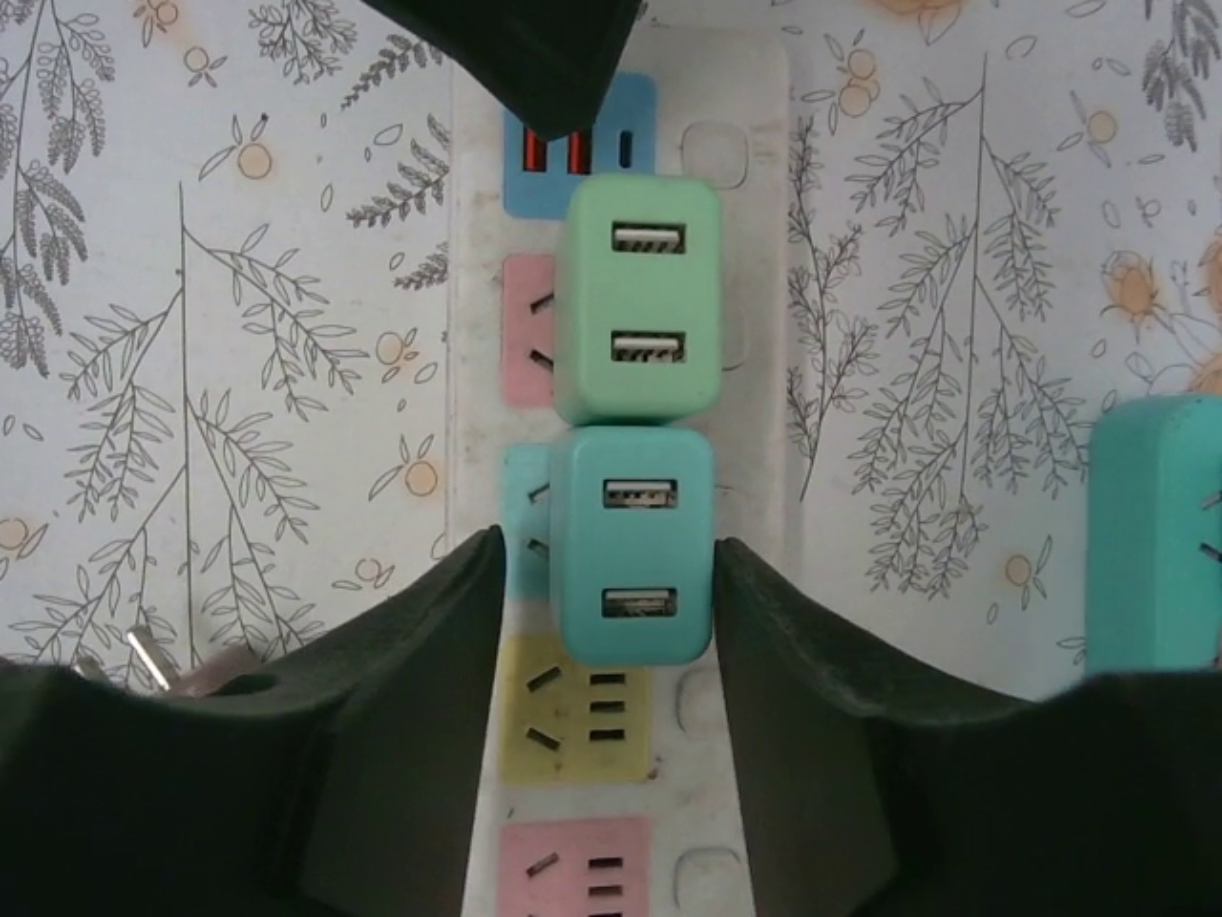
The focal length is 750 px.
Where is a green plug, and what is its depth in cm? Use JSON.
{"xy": [640, 287], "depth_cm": 12.3}
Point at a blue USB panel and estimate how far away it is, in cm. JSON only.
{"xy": [640, 125], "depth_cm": 16.9}
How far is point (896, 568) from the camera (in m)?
0.211
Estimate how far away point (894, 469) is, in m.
0.211
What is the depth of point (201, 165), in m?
0.184
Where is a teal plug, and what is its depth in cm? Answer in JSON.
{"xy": [631, 545], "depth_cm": 12.4}
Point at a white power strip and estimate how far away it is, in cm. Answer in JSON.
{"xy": [745, 230], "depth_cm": 17.3}
